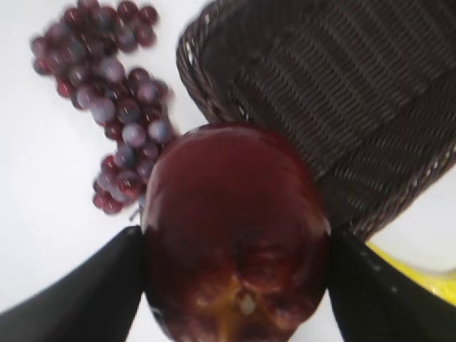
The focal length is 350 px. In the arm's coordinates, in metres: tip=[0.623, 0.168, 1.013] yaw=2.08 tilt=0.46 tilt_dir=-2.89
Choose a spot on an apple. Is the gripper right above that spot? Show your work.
Apple: pixel (235, 235)
Spot straight below the gripper: (234, 251)
Gap right in the picture ≈ -0.004 m
Gap up in the picture ≈ 0.009 m
Picture right, in the arm's axes = (cos(yaw), sin(yaw)) = (cos(2.08), sin(2.08)) = (-0.487, 0.873)
Picture up, in the arm's axes = (-sin(yaw), cos(yaw)) = (-0.873, -0.487)
Move = gap right × picture right + gap up × picture up = -0.004 × (-0.487, 0.873) + 0.009 × (-0.873, -0.487) = (-0.006, -0.008) m
Target = tip + move = (0.623, 0.168) + (-0.006, -0.008) = (0.617, 0.160) m
Distance to move = √((-0.006)² + (-0.008)²) = 0.010 m
Lined up (within 0.02 m)? 0.010 < 0.02, so yes
